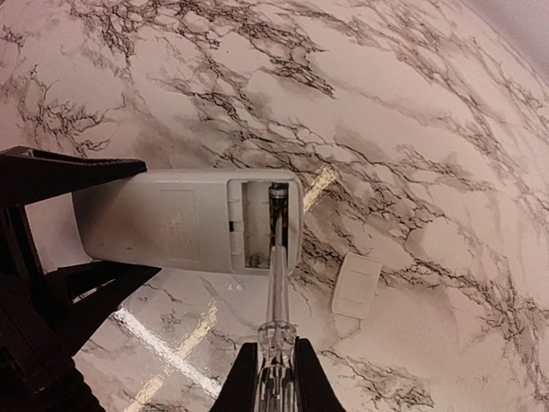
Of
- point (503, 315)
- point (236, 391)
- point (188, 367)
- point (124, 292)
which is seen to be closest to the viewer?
point (236, 391)

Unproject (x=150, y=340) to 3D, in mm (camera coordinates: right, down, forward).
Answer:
(-92, 107, 203)

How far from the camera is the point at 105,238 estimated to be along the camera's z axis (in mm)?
149

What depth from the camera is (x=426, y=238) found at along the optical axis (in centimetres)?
23.4

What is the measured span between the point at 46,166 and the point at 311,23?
0.933 feet

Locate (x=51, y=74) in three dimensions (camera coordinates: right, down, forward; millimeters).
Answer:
(-239, -143, 245)

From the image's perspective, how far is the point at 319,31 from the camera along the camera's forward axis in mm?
271

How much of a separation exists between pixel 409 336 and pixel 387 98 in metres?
0.219

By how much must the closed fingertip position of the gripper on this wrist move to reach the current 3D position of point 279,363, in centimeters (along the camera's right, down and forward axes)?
(0.1, -0.3, -1.4)

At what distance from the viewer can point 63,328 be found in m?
0.108

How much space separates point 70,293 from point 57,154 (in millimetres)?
82

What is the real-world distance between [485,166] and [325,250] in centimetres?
20.2

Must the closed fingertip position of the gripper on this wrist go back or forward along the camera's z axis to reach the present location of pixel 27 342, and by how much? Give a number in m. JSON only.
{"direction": "back", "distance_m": 0.051}

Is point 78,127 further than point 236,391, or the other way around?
point 78,127

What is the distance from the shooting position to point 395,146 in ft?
0.817

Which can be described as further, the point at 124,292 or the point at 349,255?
the point at 349,255

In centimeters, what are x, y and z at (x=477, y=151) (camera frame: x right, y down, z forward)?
(22.2, -5.6, 25.6)

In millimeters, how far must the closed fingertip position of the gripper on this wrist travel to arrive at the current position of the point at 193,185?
82

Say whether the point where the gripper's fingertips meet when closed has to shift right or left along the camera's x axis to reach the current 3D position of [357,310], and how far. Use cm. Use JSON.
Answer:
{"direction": "right", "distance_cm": 6.8}

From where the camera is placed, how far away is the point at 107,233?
0.148m

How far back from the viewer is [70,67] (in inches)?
9.74

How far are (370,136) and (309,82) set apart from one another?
7.4 cm

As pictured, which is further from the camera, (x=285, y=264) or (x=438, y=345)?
(x=438, y=345)

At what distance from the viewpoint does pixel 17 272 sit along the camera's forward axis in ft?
0.289

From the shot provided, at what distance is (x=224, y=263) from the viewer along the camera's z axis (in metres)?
0.147

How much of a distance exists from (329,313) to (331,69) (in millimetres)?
220

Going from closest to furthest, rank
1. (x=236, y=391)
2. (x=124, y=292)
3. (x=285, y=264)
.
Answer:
(x=236, y=391), (x=285, y=264), (x=124, y=292)
